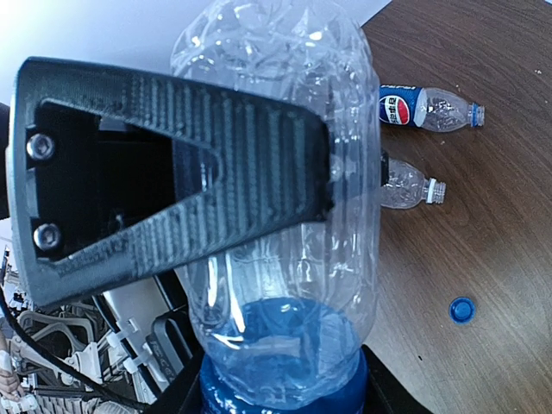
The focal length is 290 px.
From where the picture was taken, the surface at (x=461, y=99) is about 32 centimeters away.
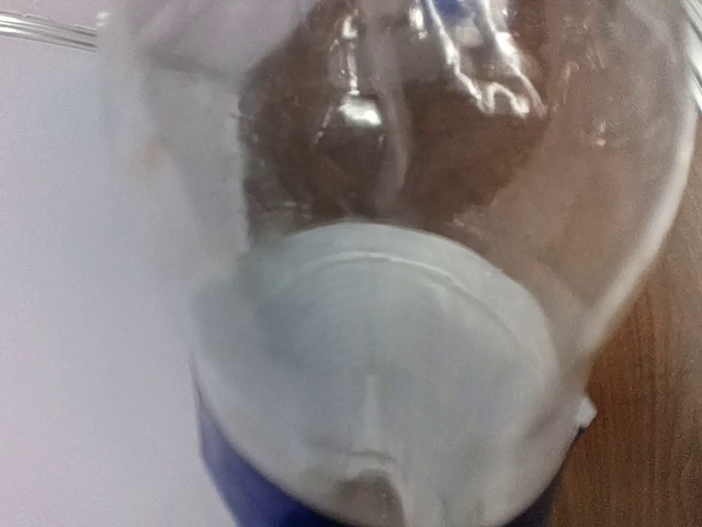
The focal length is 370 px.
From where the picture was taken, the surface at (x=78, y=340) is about 43 centimeters away.
